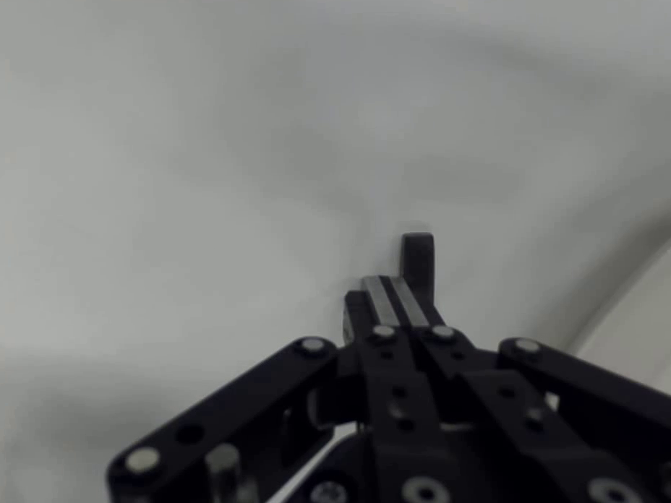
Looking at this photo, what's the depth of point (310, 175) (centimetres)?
Around 15.5 centimetres.

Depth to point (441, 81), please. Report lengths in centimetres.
Its depth is about 15.0 centimetres.

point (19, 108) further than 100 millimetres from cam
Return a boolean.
True

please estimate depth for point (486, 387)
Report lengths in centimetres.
It's about 10.2 centimetres away.

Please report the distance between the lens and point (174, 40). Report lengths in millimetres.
Close to 138 millimetres.

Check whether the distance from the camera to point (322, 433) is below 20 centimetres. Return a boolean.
True

